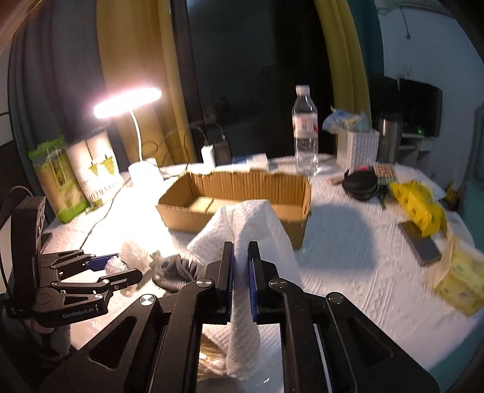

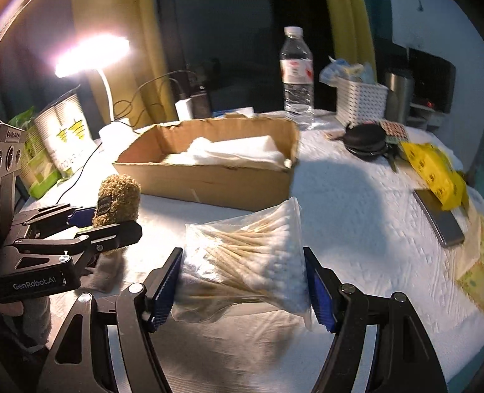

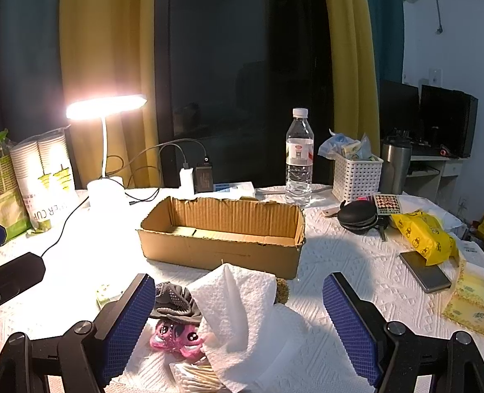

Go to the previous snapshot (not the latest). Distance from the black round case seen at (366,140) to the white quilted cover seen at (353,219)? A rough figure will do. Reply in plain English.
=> Estimated: 0.15 metres.
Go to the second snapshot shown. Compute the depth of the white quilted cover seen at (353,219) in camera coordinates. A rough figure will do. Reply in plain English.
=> It's 0.19 metres away.
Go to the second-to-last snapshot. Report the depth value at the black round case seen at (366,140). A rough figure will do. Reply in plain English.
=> The depth is 0.25 metres.
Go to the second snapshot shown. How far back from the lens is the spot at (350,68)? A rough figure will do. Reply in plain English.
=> Looks like 0.29 metres.
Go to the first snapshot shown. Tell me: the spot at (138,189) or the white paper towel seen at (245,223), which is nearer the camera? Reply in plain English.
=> It looks like the white paper towel seen at (245,223) is nearer.
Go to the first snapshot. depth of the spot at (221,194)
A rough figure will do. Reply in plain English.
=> About 0.40 metres from the camera.
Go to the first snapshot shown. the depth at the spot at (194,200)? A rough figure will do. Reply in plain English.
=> 0.41 metres or so.
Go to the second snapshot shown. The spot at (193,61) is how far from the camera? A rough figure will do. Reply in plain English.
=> Somewhere near 0.66 metres.
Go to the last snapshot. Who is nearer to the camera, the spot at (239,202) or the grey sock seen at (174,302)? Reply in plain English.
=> That's the grey sock seen at (174,302).
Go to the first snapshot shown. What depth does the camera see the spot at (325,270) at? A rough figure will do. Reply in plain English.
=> Maybe 0.23 metres.
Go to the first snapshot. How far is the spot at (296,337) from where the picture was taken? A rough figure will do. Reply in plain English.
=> 0.04 metres.
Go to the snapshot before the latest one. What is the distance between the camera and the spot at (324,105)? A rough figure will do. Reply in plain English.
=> 0.86 metres from the camera.
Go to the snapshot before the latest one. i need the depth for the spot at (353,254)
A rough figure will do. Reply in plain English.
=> It's about 0.16 metres away.
